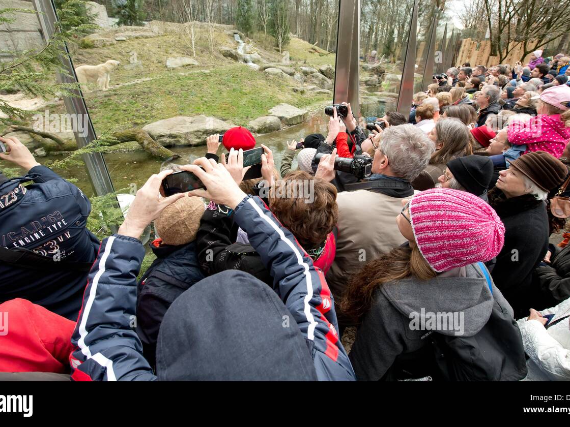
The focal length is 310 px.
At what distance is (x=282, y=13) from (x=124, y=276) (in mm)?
4266

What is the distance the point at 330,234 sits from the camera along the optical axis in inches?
69.1

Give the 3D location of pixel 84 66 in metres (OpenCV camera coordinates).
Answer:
(-1.94, -1.42, 3.00)

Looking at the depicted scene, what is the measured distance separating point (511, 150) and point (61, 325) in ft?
12.8

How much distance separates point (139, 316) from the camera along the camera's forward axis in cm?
135

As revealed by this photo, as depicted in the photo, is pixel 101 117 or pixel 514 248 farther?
pixel 101 117

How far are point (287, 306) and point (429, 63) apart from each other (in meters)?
10.7

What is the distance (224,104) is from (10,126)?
224 centimetres

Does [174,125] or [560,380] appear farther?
[174,125]

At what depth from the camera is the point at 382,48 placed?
5.74 metres

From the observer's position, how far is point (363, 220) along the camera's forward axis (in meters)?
1.87

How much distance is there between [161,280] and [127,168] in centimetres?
277

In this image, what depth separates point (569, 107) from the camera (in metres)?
3.38

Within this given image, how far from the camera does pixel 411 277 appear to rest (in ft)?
4.20

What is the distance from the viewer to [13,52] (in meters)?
2.28

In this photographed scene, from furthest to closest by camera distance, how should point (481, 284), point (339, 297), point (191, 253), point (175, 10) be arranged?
point (175, 10)
point (339, 297)
point (191, 253)
point (481, 284)

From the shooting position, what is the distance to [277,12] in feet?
13.4

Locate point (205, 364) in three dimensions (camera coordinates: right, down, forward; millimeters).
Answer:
(-164, 314, 640)

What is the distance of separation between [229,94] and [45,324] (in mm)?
3514

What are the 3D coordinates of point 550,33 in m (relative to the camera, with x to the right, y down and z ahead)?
(15.65, -10.63, 18.09)

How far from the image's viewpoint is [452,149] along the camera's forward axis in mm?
2970

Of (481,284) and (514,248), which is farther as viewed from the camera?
(514,248)

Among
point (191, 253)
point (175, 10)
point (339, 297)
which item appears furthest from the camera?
point (175, 10)
